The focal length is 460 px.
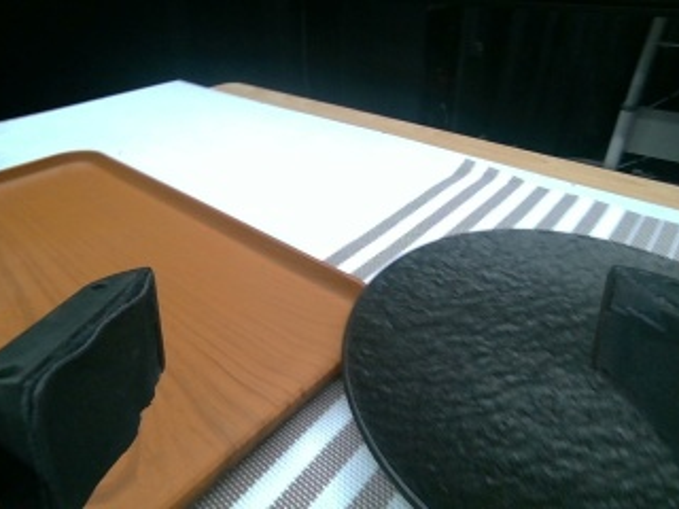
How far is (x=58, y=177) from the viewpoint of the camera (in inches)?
16.34

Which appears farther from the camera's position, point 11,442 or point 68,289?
point 68,289

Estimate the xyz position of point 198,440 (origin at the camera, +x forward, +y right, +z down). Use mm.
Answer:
(192, -59, 78)

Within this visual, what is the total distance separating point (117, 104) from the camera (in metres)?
0.60

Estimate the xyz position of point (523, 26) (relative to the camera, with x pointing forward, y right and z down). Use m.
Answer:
(1.672, 0.667, -0.830)

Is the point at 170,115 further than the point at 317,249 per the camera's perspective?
Yes

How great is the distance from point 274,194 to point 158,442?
23.3cm

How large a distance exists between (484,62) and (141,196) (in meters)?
1.76

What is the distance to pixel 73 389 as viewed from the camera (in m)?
0.06

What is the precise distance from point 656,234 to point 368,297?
229 millimetres

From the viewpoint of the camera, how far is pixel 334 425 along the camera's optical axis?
200 mm

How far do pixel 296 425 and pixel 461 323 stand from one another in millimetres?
98

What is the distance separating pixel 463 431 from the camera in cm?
18.4

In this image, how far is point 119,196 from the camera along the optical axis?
381 millimetres

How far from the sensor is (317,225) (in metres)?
0.34

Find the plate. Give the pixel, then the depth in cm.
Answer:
(525,361), 21.9 cm

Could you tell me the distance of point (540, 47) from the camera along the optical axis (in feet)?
5.43

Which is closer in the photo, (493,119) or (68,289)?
(68,289)
